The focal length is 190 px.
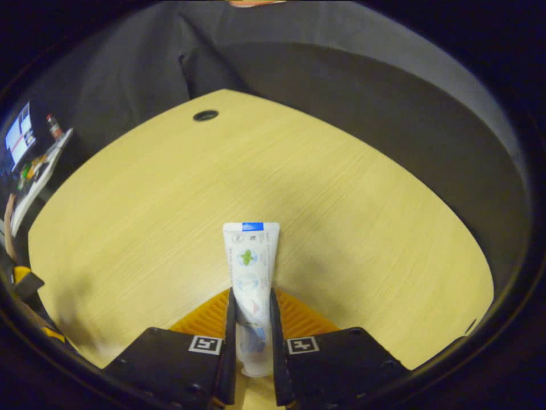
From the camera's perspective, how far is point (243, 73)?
12.72 inches

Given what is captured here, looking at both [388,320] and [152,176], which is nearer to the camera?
[388,320]

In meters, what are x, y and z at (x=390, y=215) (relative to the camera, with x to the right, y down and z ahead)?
(0.149, 0.014, 0.194)

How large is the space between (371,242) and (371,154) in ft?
0.56

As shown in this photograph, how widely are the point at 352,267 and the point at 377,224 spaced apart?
6.7cm

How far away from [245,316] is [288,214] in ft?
0.40

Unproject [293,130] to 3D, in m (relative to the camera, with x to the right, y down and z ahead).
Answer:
(0.036, -0.142, 0.283)

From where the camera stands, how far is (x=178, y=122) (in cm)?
29.9

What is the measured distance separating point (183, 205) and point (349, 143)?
0.27 meters

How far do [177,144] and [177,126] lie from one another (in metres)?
0.08

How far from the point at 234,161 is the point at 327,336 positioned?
0.24 m

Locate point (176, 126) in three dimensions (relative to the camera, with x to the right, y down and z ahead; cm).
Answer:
(-18.6, -17.8, 29.0)

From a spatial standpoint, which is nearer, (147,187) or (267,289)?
(267,289)

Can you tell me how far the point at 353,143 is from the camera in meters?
0.27

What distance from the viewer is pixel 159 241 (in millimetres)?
168

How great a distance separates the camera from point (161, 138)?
0.27 meters

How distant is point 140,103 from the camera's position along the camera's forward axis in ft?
1.35

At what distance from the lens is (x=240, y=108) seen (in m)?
0.33

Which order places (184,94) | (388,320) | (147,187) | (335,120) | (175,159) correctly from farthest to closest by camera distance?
(184,94)
(335,120)
(175,159)
(147,187)
(388,320)

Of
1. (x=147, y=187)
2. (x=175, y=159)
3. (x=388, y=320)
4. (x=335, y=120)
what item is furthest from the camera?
(x=335, y=120)

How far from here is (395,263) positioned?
16.0 centimetres

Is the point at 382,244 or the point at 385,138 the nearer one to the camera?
the point at 382,244

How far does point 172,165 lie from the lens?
9.05 inches
